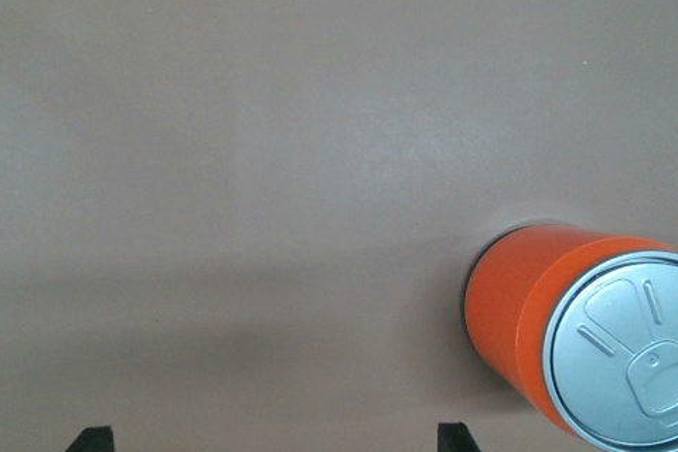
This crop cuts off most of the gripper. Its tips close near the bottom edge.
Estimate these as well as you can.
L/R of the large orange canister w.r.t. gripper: Right.
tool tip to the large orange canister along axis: 261 mm.
